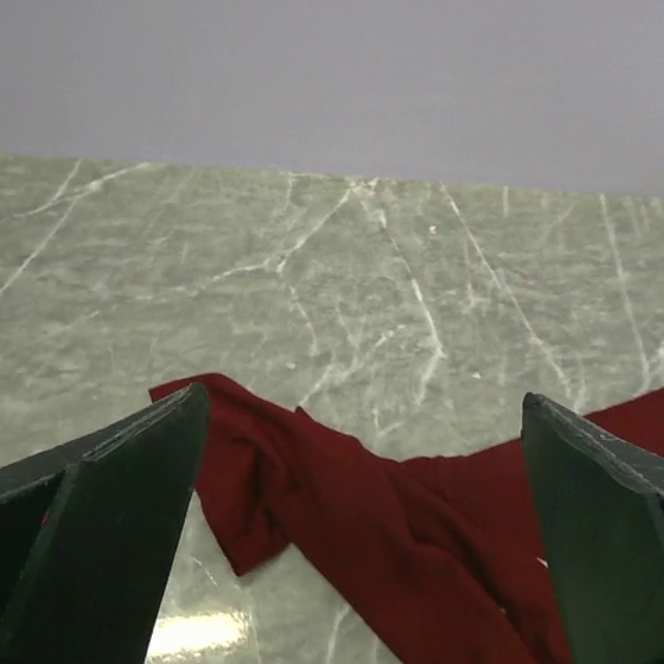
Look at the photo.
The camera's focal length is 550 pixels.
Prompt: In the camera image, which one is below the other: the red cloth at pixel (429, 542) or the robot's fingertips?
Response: The red cloth at pixel (429, 542)

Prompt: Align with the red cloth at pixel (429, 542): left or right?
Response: Right

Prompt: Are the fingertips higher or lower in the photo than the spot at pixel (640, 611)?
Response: Higher

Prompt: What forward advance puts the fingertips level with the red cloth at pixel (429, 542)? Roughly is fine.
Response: Approximately 6 cm

